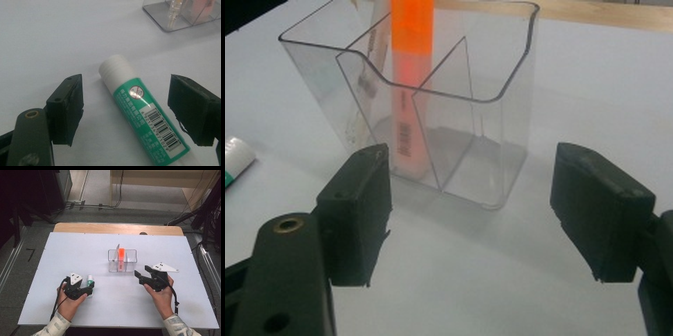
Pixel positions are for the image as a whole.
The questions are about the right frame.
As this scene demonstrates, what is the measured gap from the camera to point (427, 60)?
17.5cm

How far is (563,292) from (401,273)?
8.8 centimetres

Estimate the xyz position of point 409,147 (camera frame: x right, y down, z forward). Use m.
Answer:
(-0.024, -0.012, 0.184)

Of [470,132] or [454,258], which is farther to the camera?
[454,258]

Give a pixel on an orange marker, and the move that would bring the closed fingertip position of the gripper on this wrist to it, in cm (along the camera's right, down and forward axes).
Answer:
[411,43], offset (-3.0, -7.7, 5.9)

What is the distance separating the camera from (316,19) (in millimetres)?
180

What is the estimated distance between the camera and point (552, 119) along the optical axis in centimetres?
23.9

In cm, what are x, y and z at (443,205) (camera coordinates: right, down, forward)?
(-0.4, 2.4, 20.1)

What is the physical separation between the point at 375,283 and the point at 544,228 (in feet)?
0.339

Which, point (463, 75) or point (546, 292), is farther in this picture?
point (463, 75)

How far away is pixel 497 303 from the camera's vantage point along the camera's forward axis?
15.7cm

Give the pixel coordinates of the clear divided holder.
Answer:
(504, 84)

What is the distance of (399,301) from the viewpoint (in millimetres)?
164

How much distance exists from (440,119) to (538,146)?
102mm

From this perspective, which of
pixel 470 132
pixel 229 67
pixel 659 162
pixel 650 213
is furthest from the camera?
pixel 229 67

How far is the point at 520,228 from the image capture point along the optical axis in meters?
0.182

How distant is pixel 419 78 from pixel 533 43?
6.7 cm

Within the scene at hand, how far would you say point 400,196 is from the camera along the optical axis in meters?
0.210

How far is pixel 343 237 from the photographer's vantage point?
0.242 feet
